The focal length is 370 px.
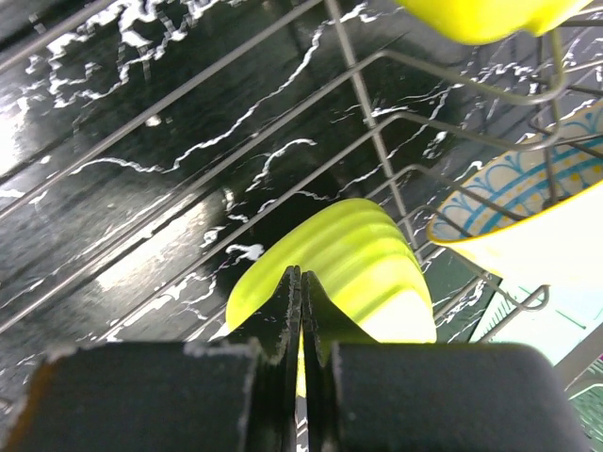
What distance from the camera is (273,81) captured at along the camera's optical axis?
0.158m

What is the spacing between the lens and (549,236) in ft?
0.425

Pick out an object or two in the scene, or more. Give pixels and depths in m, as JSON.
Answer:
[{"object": "ribbed lime bowl", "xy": [358, 264], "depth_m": 0.151}]

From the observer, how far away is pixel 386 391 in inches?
1.23

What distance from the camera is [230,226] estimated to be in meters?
0.182

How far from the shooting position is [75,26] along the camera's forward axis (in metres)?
0.118

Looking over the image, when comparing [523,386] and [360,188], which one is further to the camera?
[360,188]

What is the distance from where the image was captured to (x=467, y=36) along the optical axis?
0.355ft

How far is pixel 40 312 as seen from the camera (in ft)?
0.514

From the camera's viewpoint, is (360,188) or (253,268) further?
(360,188)

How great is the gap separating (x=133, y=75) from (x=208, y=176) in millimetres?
49

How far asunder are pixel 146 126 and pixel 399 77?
0.125 meters

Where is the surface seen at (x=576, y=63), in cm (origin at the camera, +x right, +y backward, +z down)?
(18.7, -25.2, -11.5)

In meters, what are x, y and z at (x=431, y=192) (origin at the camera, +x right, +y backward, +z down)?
(0.083, -0.243, -0.025)

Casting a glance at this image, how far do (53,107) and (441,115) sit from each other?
0.623 ft

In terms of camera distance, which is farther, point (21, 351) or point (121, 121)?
point (21, 351)

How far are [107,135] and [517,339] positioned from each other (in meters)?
0.369

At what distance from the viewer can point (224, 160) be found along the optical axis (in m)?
0.164
